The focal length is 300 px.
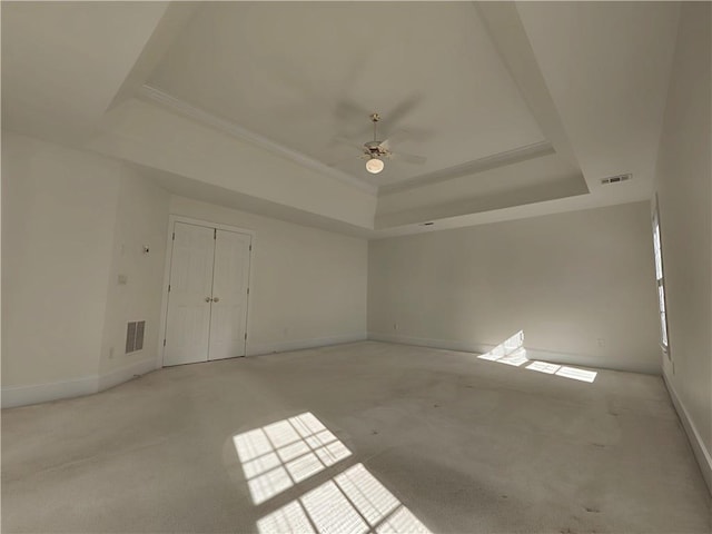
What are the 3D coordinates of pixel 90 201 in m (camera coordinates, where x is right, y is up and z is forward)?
(-2.92, 0.72, 3.33)

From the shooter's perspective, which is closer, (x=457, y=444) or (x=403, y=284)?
(x=457, y=444)

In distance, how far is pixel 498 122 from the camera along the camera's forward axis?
3676mm

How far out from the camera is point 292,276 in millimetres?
6199

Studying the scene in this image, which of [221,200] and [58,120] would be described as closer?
[58,120]

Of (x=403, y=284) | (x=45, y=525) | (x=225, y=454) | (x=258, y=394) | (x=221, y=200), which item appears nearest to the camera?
(x=45, y=525)

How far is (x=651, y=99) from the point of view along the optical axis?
95.0 inches

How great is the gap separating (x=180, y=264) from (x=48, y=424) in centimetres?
262

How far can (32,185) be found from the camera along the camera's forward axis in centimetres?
302

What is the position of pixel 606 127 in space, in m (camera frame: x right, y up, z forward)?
(2.31, 1.28, 2.78)

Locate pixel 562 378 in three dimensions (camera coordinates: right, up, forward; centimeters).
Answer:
(281, -152, 412)

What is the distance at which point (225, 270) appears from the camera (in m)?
5.21

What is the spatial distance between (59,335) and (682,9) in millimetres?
5512

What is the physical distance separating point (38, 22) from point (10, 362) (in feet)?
9.60

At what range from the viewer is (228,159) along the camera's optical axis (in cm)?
418

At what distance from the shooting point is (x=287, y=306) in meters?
6.06

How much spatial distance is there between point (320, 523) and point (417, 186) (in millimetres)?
5237

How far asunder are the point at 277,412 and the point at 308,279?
384 centimetres

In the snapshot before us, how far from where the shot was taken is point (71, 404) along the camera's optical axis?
2.90 meters

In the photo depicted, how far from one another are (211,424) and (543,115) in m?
4.09

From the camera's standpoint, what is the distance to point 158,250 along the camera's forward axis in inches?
172

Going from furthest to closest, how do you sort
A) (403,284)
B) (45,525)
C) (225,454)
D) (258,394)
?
1. (403,284)
2. (258,394)
3. (225,454)
4. (45,525)

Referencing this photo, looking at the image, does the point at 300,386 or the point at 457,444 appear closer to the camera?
the point at 457,444
